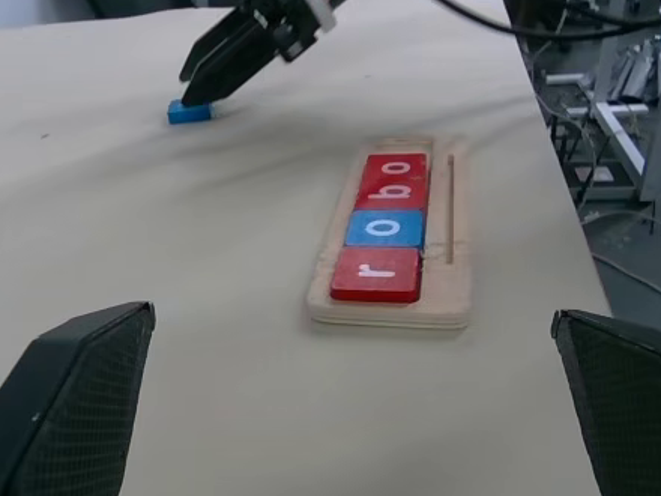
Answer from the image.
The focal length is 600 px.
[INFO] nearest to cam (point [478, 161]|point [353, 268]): point [353, 268]
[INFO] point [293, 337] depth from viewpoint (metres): 0.212
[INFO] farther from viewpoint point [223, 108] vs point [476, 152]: point [223, 108]
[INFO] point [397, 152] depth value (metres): 0.326
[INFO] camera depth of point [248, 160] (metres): 0.345
